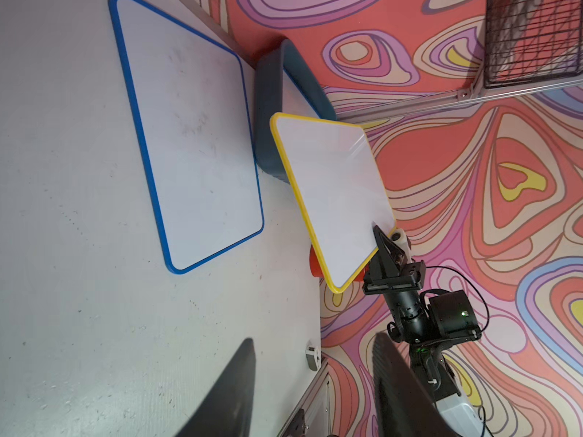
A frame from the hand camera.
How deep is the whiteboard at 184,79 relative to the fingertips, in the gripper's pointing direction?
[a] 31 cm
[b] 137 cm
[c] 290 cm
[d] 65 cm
a
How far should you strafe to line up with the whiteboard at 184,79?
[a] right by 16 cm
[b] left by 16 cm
b
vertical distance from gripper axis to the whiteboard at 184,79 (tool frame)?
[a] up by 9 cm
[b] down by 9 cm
a
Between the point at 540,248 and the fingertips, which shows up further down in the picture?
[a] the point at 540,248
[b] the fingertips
b
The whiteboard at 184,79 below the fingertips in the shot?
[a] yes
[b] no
b
